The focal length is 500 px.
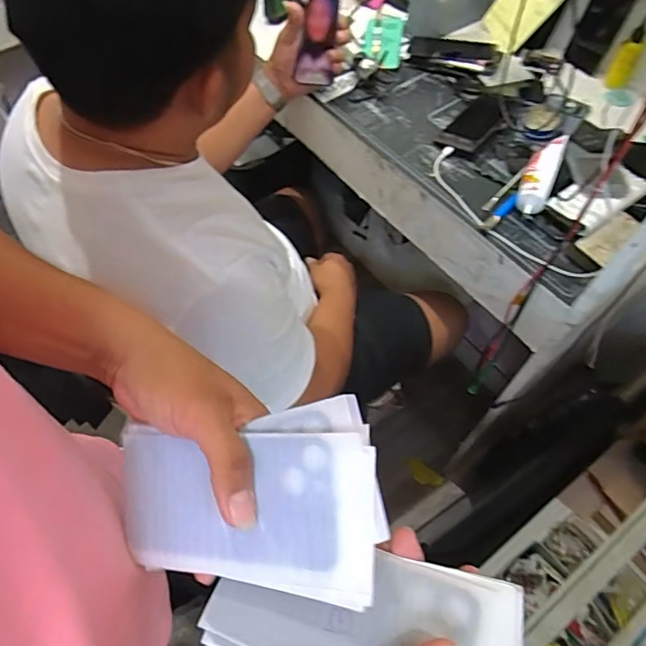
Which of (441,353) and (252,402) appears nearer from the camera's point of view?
(252,402)

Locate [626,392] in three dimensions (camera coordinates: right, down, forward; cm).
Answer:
(45.4, 10.4, 75.2)

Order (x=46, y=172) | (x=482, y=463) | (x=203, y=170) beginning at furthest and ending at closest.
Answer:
(x=482, y=463) → (x=203, y=170) → (x=46, y=172)

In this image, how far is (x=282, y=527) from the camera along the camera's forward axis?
0.874ft

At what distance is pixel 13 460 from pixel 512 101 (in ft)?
2.988

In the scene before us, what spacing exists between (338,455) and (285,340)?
31.6 cm

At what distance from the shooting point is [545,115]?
2.758 ft

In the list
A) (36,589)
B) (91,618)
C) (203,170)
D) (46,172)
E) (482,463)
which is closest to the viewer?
(36,589)

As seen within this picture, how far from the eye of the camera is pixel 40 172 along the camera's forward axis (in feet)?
1.708

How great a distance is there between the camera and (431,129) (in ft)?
2.808

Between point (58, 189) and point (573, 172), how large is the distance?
71.8 cm

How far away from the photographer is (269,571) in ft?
0.880

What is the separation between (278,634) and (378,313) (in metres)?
0.669

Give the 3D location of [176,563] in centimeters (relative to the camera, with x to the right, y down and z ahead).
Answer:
(-8.7, 14.4, 29.2)

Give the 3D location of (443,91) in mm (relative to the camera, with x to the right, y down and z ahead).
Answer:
(212, -410, 900)

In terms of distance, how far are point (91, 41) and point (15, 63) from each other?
3.089 ft

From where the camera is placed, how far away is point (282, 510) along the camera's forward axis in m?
0.267

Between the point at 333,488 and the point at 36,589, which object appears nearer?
the point at 36,589

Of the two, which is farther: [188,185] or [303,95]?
[303,95]

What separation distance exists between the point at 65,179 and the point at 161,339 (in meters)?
0.296

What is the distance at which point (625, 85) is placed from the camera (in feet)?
2.936

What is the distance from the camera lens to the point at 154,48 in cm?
39.1

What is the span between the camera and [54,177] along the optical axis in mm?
508
